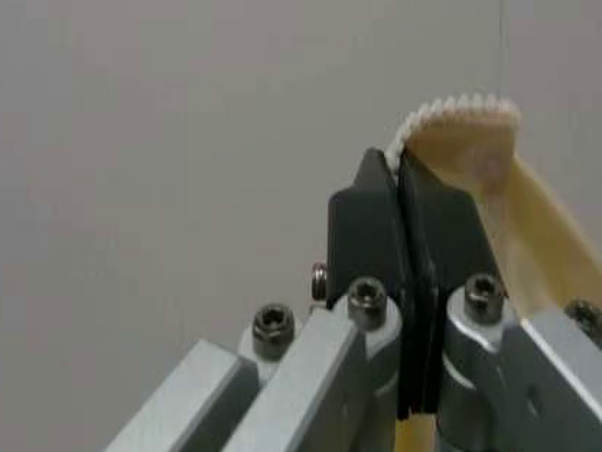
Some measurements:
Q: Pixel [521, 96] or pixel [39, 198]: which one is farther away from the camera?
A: Pixel [39, 198]
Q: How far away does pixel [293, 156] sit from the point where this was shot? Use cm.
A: About 60.4 centimetres
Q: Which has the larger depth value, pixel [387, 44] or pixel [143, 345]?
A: Pixel [143, 345]
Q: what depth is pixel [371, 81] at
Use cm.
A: About 57.2 centimetres
